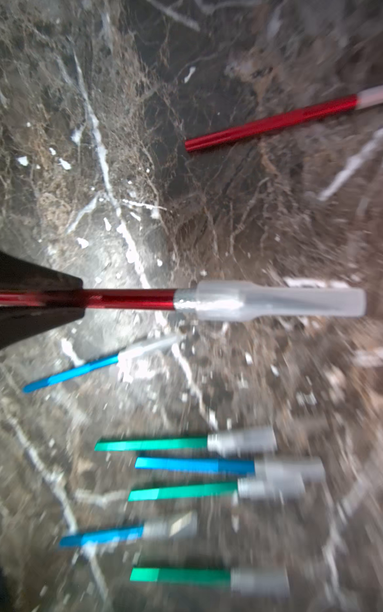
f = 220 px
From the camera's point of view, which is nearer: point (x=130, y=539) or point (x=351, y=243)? point (x=351, y=243)
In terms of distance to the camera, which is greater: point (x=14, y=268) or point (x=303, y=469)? point (x=303, y=469)
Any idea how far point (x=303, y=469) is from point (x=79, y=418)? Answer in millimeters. 180
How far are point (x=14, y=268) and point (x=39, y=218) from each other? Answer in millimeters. 135
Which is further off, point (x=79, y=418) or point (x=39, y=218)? point (x=79, y=418)
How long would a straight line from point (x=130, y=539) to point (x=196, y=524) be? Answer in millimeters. 72
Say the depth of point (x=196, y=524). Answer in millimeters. 211
